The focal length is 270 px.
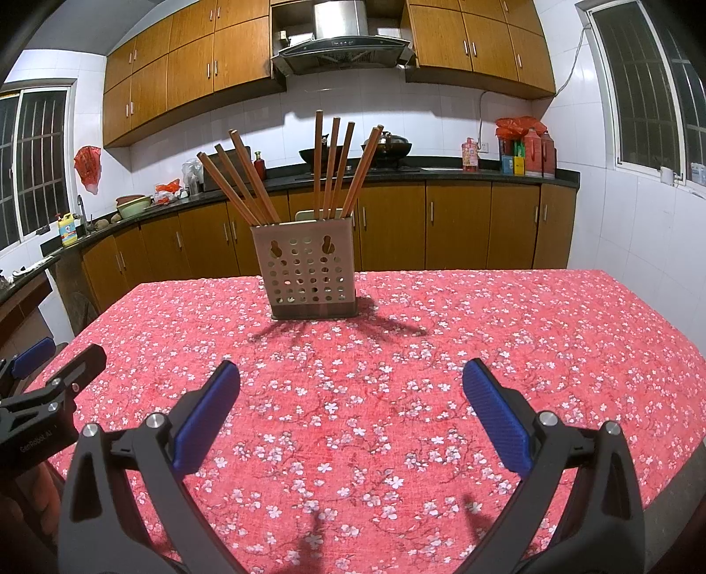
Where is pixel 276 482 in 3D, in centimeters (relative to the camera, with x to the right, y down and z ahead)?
(-6.0, 15.6, 17.1)

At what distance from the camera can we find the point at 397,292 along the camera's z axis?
1.483 feet

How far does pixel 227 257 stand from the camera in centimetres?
156.7

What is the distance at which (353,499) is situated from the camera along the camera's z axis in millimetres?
158

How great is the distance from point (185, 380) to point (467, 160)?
2.091 meters

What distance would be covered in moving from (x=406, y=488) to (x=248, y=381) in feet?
0.669

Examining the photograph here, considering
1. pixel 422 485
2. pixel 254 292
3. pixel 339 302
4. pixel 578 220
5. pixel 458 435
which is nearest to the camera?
pixel 422 485

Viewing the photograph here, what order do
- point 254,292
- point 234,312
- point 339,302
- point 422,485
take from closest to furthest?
point 422,485, point 339,302, point 234,312, point 254,292

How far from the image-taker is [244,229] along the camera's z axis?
1.494 meters

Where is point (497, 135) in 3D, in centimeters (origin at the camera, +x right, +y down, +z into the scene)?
(113.4, -119.5, 165.4)

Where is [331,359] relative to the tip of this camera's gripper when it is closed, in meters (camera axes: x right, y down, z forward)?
(-0.025, 0.047, 0.182)

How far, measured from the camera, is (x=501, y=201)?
1409mm

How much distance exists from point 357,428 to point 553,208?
74.97 inches

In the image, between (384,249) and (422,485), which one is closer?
(422,485)

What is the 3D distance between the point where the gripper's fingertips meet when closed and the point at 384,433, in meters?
0.128

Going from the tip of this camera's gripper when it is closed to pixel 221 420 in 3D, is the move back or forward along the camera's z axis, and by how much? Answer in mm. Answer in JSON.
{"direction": "back", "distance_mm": 48}

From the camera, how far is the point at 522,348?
290 mm

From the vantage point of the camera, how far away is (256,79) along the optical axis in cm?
126.0

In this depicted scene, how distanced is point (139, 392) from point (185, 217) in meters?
1.545

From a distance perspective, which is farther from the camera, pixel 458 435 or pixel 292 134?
pixel 292 134

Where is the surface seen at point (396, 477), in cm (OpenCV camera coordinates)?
(3.4, 14.8, 17.3)

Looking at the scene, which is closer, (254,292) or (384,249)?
(254,292)

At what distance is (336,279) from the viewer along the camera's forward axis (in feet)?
1.215

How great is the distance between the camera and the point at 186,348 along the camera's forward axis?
0.334 metres

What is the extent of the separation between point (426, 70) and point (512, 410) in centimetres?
197.4

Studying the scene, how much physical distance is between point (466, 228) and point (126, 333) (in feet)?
5.347

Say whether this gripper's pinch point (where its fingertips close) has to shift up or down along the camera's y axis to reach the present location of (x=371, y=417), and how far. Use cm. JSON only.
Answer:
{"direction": "down", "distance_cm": 8.3}
